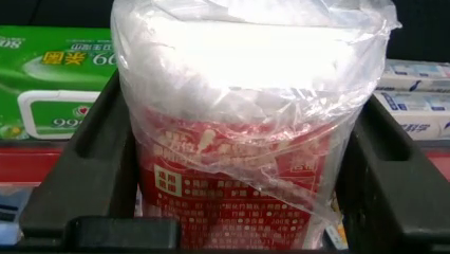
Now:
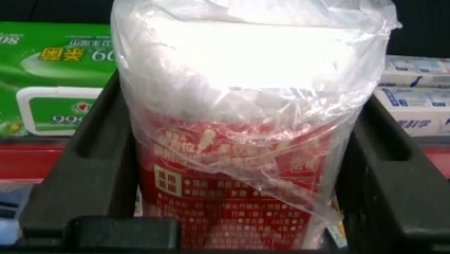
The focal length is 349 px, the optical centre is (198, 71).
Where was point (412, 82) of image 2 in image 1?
[411, 86]
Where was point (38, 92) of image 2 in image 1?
[39, 96]
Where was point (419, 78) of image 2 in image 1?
[418, 83]
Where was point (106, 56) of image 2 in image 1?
[107, 60]
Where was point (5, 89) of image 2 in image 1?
[7, 93]
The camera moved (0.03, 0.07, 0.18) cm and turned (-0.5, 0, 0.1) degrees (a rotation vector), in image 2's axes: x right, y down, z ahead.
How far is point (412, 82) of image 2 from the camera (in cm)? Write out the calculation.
Same point in image 1: (411, 86)
Lens distortion: small
Corrected for the turn = (411, 86) rotated by (0.5, 0, -0.1) degrees = (411, 83)
Disparity in x = 411 - 412 = -1 px, too small to triangulate
Estimated depth ≈ 41.1 cm
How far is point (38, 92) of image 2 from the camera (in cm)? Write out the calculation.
Same point in image 1: (39, 96)
Lens distortion: small
Corrected for the turn = (39, 96) rotated by (0.5, 0, -0.1) degrees = (39, 93)
Disparity in x = 39 - 38 = 1 px, too small to triangulate
Estimated depth ≈ 24.0 cm
